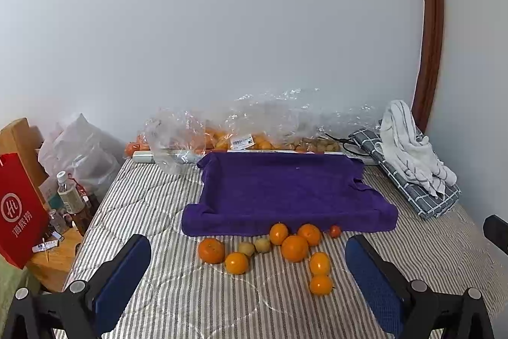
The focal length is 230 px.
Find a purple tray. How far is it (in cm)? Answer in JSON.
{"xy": [290, 187], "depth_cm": 49.1}
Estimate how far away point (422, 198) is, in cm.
42.3
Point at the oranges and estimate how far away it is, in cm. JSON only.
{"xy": [294, 248], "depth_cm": 32.7}
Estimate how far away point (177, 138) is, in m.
0.56
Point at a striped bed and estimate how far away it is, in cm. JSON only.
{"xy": [253, 324], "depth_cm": 25.6}
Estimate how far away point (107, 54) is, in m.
0.52
